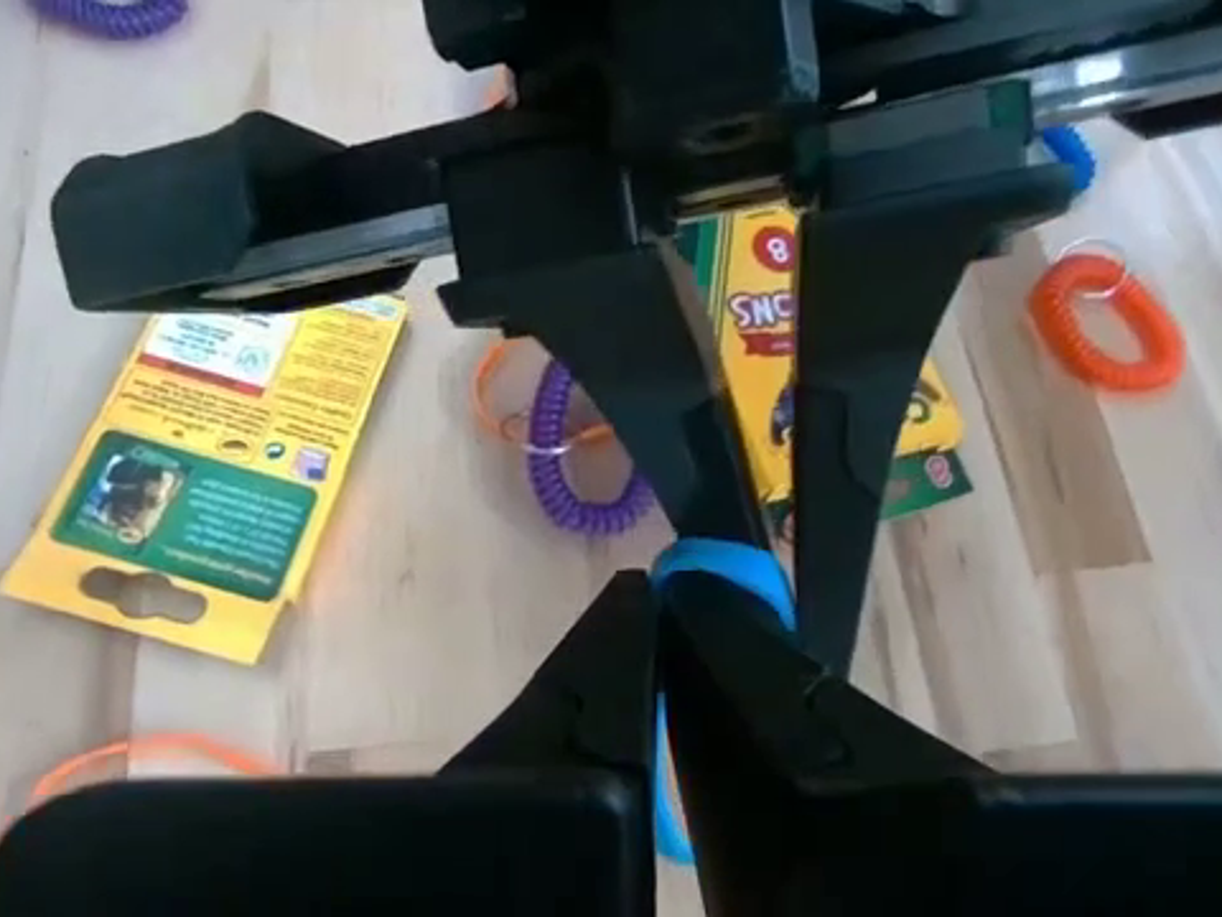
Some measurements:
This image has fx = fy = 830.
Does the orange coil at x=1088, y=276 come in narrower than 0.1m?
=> Yep
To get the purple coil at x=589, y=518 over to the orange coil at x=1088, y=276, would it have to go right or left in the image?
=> Right
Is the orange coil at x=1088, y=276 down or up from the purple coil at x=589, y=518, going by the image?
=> Up
